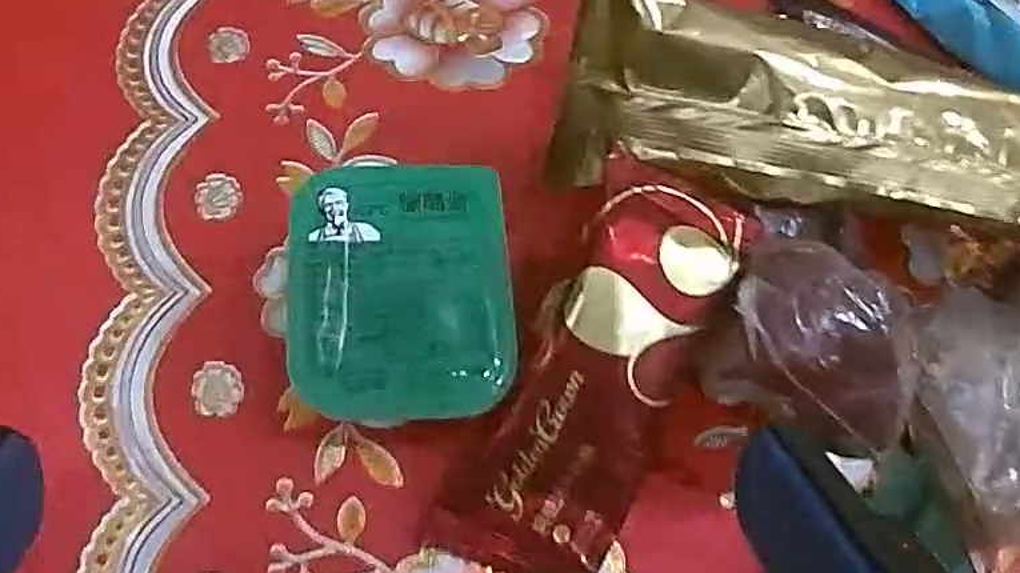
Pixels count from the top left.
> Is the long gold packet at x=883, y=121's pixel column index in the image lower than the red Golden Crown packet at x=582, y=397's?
No.
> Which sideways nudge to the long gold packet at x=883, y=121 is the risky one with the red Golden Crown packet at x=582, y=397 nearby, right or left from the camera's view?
Left.
